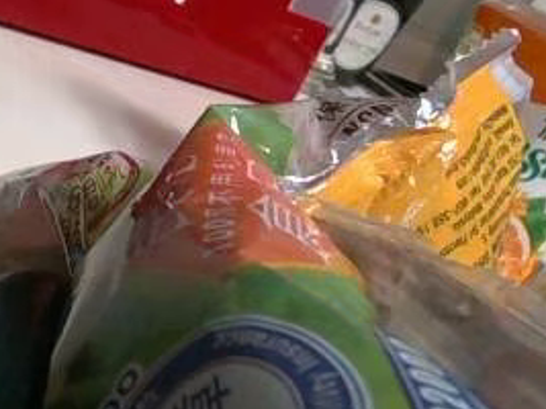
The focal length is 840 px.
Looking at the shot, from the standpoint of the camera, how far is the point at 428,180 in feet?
0.349

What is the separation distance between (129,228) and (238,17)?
35.7 cm

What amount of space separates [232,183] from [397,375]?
0.076ft

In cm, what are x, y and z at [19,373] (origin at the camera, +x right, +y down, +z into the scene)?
(-2.1, 1.4, 6.6)

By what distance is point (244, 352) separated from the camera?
0.197ft

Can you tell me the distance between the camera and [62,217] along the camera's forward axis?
0.102 metres

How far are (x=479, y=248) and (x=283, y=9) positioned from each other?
33.8 centimetres

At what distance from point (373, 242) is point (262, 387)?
0.083 feet

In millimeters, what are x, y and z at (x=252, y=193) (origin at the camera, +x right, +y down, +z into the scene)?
(-2, -1, 75)

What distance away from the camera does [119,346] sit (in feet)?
0.210

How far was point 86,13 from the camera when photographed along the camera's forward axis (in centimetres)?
36.5

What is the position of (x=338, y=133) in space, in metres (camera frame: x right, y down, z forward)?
(0.007, -0.008, 0.100)

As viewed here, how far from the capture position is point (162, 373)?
0.199 feet

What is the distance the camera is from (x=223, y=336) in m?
0.061

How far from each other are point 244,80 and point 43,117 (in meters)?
0.174

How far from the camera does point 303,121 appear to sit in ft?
0.320

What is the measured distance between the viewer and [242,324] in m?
0.061
